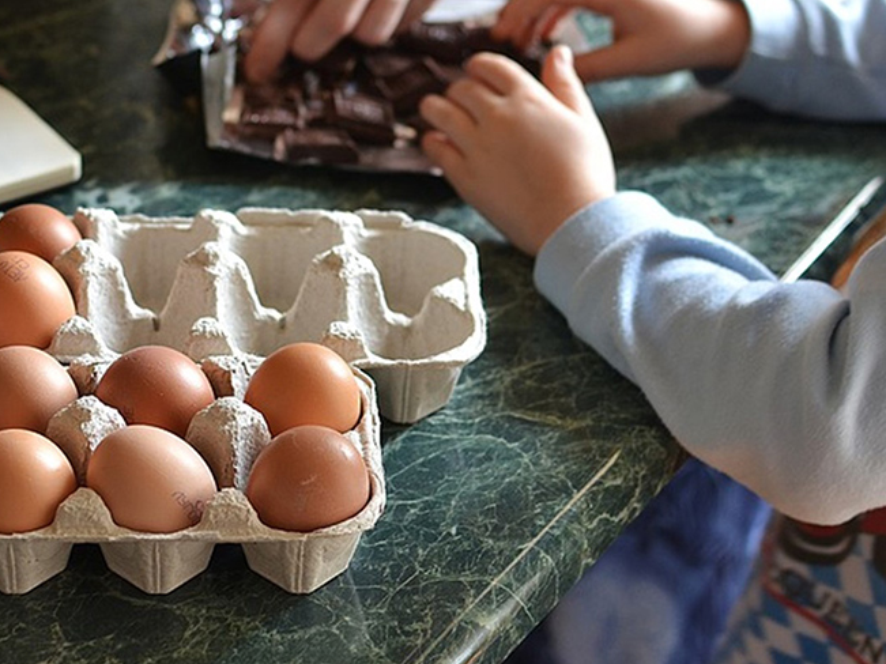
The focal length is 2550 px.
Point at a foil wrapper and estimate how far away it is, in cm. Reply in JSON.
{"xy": [330, 87], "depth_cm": 110.3}
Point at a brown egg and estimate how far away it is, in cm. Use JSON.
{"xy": [150, 479], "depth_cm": 82.4}
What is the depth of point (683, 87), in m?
1.152
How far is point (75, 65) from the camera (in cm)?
116.2
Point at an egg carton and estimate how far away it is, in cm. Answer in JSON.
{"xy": [37, 547], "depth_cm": 83.6}
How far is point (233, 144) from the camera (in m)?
1.068
